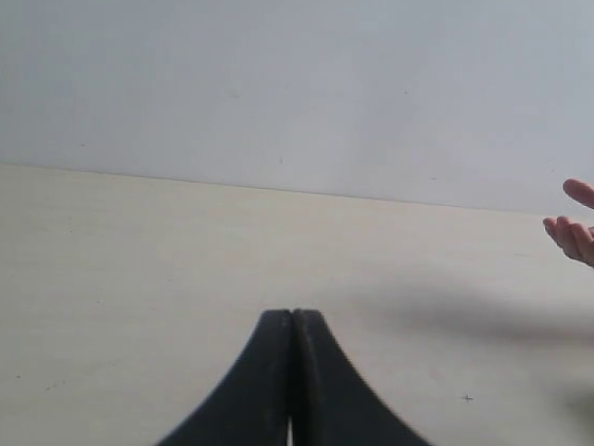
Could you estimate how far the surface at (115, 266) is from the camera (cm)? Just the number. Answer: 49.8
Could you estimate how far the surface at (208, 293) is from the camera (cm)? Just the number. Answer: 49.2
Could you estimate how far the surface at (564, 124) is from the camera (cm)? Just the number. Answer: 79.7
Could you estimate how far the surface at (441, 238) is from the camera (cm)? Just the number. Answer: 71.9
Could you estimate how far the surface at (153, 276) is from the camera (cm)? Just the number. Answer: 49.8
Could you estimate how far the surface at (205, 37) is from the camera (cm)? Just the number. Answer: 60.8
